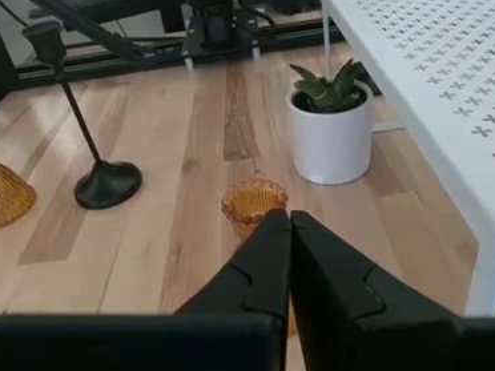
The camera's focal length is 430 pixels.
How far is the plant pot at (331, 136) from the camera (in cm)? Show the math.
True size ≈ 6.9 cm
Edge pixels: (292, 138), (372, 131)
Apparent size = sqrt((372 - 292)^2 + (138 - 131)^2) = 80 px
Depth = focal length * true size / apparent size = 430 * 6.9 / 80 = 37.1 cm
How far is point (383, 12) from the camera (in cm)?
30.2
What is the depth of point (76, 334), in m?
0.035
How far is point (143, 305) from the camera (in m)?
0.310
